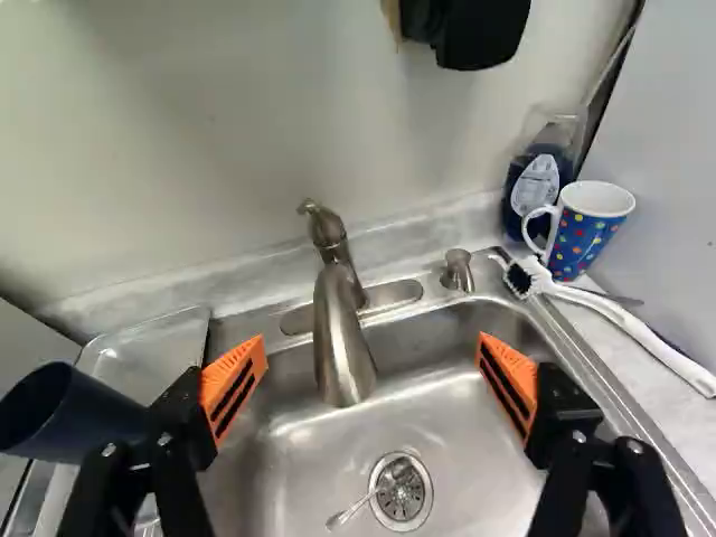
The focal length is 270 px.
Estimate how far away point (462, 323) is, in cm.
49.0
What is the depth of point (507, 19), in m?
0.248
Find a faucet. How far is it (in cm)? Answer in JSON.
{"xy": [344, 364], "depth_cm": 20.7}
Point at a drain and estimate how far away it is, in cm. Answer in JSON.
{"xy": [401, 508], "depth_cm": 45.5}
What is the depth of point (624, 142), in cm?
35.7
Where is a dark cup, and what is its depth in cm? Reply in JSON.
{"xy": [95, 414], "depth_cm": 26.6}
